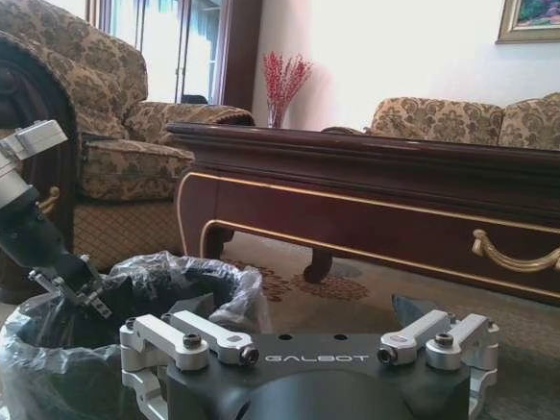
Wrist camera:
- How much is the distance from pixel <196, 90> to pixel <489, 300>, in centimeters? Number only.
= 266.2
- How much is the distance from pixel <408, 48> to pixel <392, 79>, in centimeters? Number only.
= 22.6
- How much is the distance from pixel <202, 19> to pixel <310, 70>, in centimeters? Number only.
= 98.5
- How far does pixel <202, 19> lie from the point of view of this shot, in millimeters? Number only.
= 3066
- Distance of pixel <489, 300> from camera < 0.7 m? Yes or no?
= No.
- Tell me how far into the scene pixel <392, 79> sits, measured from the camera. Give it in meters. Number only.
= 2.681
